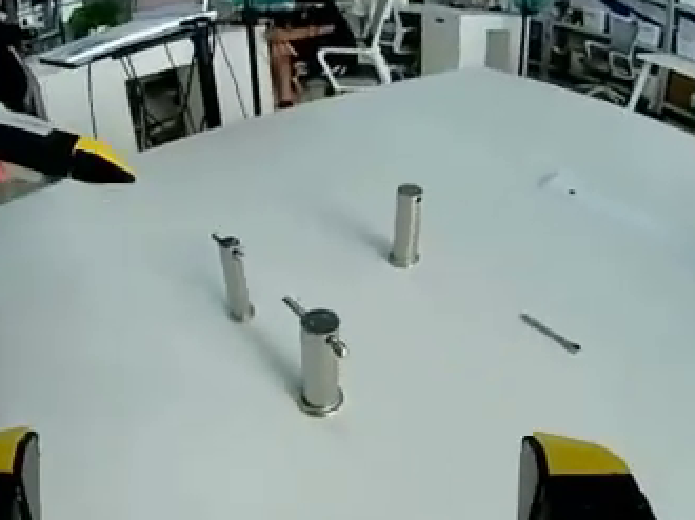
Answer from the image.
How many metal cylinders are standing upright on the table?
Three
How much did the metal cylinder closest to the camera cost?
Can't tell from the photo
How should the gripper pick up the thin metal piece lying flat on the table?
Close the fingers gently across its narrow width, keeping the tips just above the table surface.
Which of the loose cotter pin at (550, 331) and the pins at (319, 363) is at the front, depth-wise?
pins
